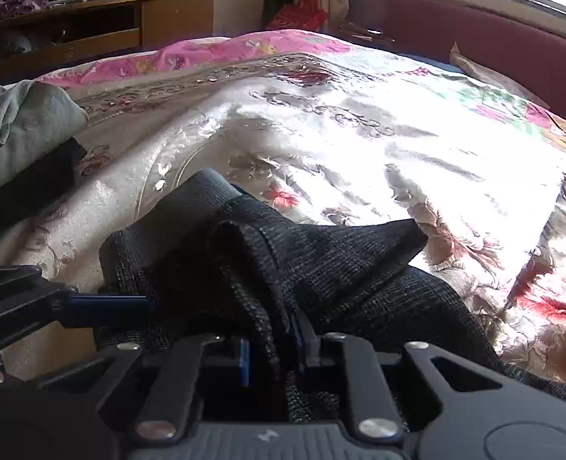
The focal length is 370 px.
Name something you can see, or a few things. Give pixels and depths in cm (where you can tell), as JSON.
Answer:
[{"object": "wooden TV cabinet", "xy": [69, 26], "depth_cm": 101.5}, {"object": "pants", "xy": [323, 264]}]

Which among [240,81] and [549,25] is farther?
[549,25]

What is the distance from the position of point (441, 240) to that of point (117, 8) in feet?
4.340

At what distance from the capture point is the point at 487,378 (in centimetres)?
6.9

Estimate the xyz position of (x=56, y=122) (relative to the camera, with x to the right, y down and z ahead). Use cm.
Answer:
(-21.2, -10.2, 30.1)

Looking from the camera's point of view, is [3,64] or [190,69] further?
[3,64]

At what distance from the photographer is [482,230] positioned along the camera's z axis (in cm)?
33.6

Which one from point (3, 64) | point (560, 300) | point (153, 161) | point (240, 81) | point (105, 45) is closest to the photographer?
point (560, 300)

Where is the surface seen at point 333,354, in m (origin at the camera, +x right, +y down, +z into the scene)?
(0.013, 0.032, 0.093)

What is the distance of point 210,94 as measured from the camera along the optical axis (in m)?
0.495

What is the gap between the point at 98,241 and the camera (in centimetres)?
26.2

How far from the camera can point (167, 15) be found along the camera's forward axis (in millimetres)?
1202

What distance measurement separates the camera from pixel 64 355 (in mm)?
185

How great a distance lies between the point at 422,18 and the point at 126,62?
1.690 m

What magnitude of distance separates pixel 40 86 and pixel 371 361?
0.398m

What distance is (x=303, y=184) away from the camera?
354 millimetres

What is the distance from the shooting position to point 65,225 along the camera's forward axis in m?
0.264

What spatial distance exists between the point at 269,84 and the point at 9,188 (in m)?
0.425
